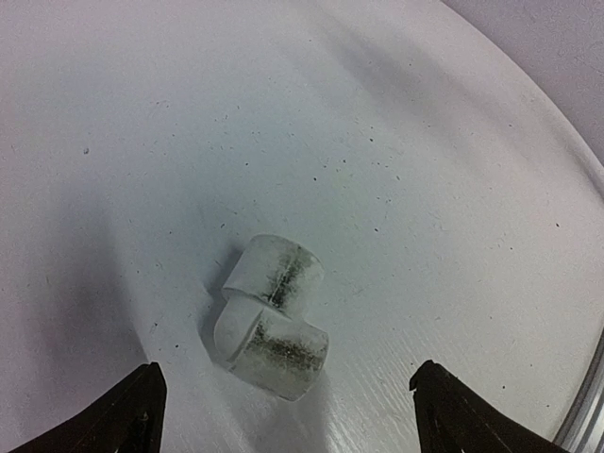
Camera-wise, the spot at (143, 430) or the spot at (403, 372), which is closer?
The spot at (143, 430) is closest.
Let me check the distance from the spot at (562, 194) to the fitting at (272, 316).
Roughly 38.7 cm in a straight line.
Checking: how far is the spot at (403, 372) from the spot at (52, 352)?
approx 17.9 cm
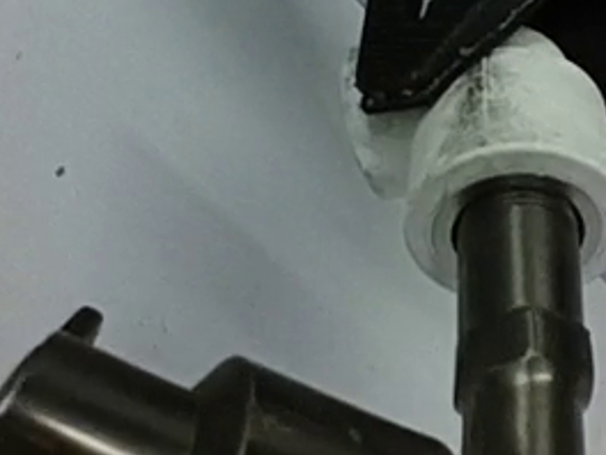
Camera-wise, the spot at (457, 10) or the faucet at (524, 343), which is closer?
The faucet at (524, 343) is closest.
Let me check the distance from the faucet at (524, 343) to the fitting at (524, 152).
Roughly 3.0 cm in a straight line.
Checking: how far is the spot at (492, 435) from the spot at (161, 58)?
approx 39.2 cm
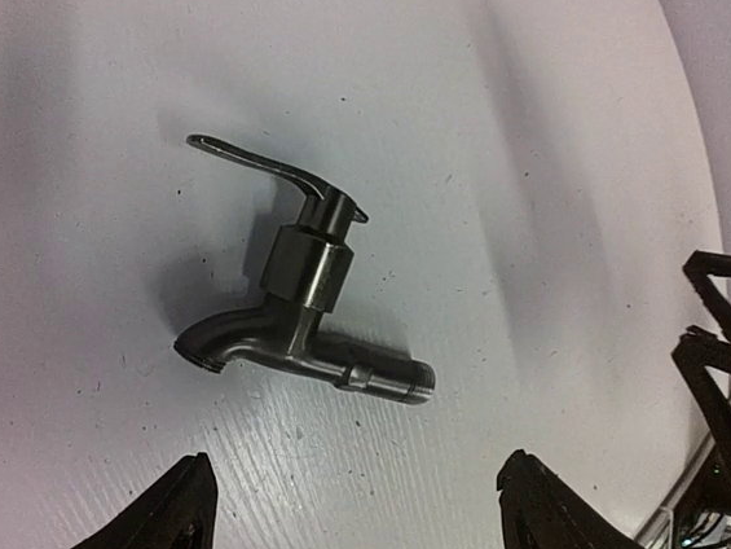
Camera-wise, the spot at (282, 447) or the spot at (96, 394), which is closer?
The spot at (96, 394) is closest.
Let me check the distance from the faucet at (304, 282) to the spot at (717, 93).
Roughly 61.4 cm in a straight line.
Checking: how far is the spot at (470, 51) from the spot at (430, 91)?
approx 4.8 cm
